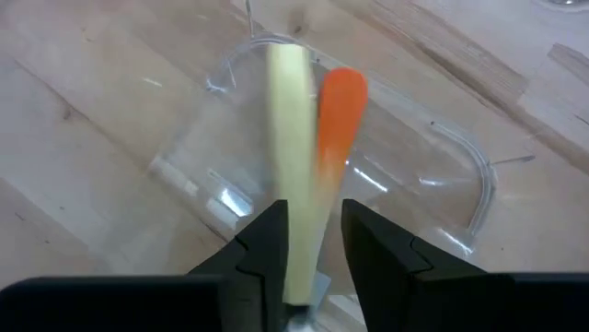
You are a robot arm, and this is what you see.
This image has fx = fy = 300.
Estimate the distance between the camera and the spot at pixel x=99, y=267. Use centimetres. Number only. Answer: 13.8
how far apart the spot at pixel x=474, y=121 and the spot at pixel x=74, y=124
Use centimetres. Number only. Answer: 20.2
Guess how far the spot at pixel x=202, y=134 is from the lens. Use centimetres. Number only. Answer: 14.5
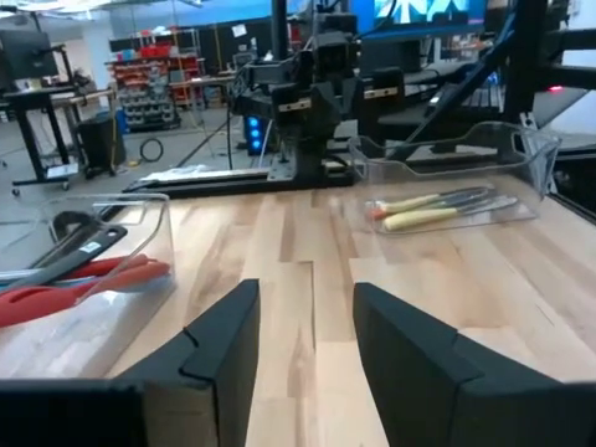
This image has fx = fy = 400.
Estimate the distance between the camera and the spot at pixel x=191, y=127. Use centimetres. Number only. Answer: 447.9
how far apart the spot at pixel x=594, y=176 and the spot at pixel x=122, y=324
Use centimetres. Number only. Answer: 83.0
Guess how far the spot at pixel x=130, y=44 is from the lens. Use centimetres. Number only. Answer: 427.2
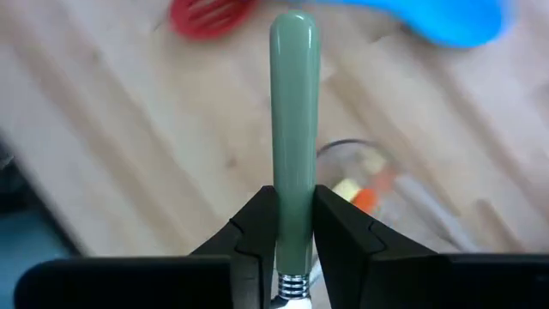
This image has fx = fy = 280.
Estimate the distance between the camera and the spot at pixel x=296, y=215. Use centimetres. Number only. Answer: 9.8
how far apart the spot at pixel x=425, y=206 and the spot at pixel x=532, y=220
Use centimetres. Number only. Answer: 10.3
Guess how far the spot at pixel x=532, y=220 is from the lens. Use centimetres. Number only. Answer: 27.1
